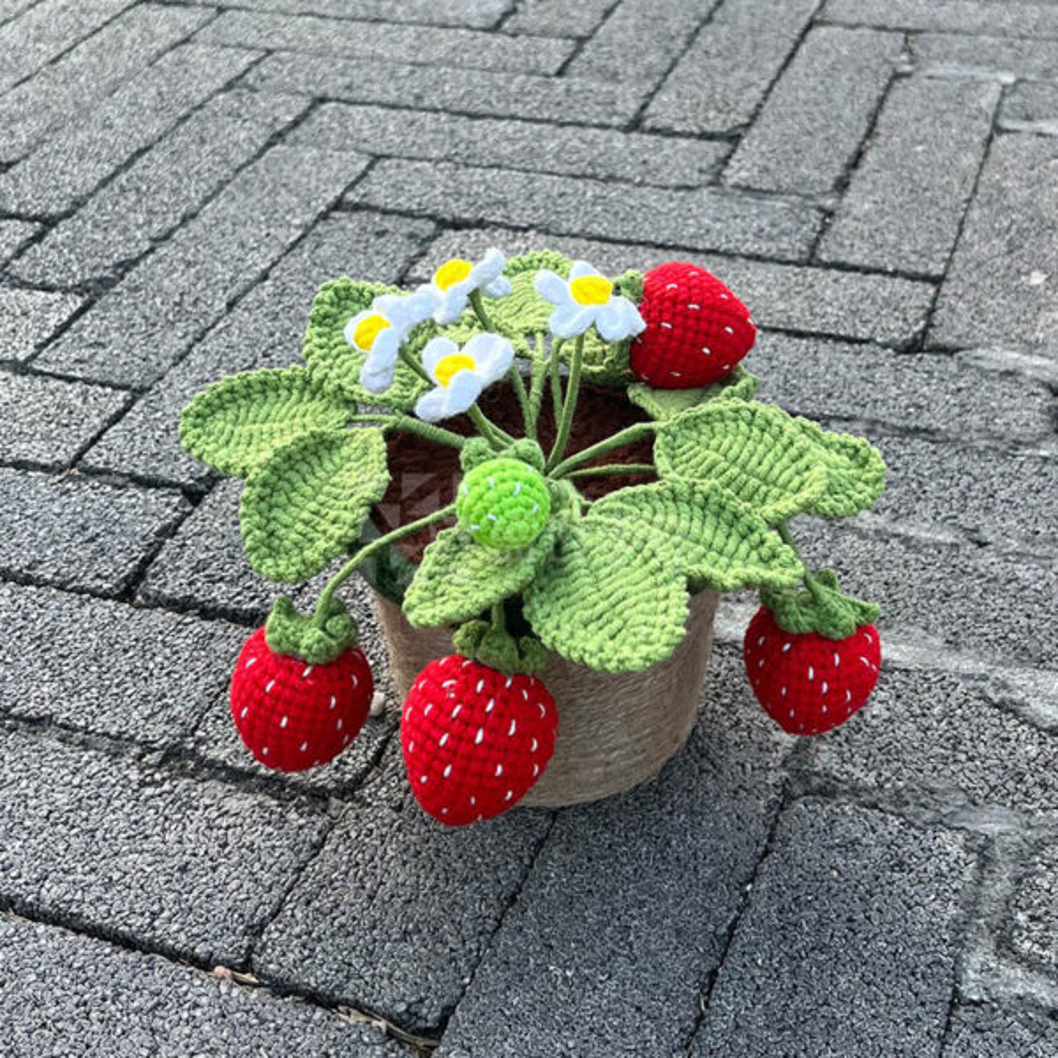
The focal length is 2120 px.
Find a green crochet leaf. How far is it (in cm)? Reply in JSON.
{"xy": [706, 533], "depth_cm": 60.1}
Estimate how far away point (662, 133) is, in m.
1.13
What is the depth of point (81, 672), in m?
0.78
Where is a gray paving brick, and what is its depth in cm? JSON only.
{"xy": [746, 277], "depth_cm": 99.0}
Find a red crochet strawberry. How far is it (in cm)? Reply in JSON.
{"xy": [300, 690], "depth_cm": 61.9}
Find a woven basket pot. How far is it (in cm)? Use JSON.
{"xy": [584, 697], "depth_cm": 65.1}
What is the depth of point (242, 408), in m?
0.66
